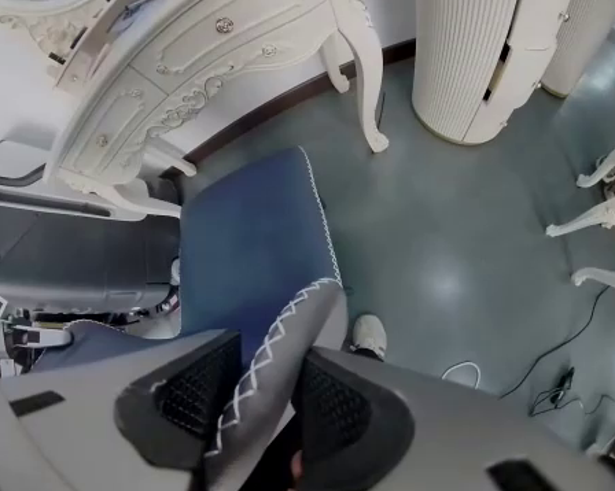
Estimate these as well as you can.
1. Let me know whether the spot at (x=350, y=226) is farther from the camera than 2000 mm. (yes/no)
no
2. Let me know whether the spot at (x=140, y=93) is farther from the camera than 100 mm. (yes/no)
yes
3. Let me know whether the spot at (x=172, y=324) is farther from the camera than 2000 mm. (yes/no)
no
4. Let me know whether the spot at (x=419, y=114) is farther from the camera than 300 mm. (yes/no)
yes
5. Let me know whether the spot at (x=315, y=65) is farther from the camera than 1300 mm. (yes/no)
no
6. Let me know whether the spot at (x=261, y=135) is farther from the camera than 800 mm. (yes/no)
yes
